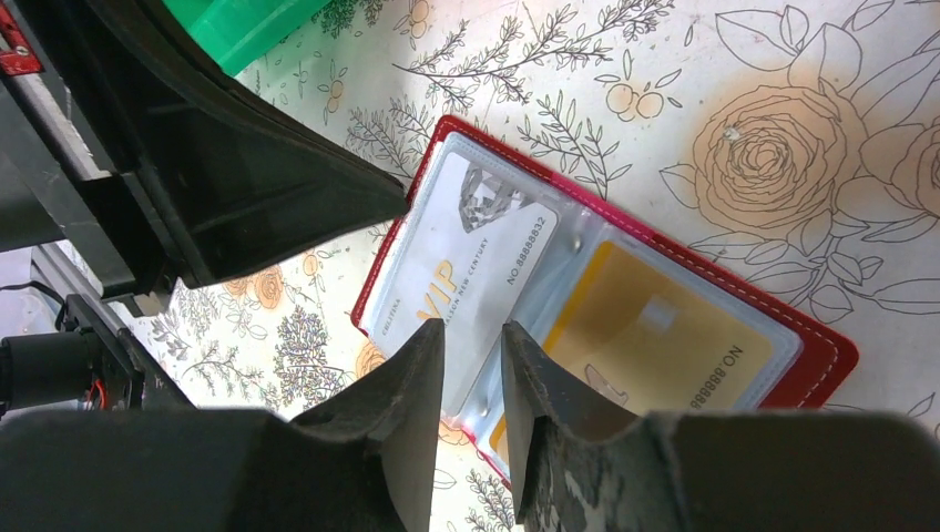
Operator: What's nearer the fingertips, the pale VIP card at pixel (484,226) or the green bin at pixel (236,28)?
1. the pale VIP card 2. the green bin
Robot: 1. the pale VIP card
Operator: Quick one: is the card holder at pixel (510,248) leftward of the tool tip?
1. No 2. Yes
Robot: 1. No
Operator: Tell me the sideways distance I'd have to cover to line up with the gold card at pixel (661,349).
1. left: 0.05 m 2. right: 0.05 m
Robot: 2. right: 0.05 m
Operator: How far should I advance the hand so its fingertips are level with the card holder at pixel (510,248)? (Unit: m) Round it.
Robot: 0.03 m
